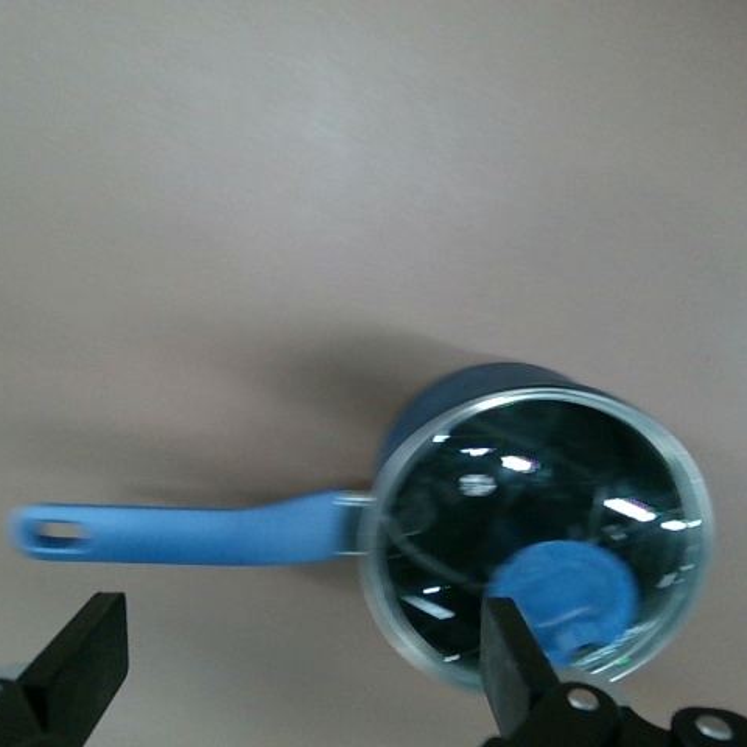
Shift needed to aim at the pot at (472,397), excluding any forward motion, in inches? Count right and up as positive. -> [2.9, 1.6]
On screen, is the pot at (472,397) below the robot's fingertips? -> nope
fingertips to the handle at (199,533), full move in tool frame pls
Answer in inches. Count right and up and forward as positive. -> [-2.4, -1.0, 5.2]
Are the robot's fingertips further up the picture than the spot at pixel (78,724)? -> yep
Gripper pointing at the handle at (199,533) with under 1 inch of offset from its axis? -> nope
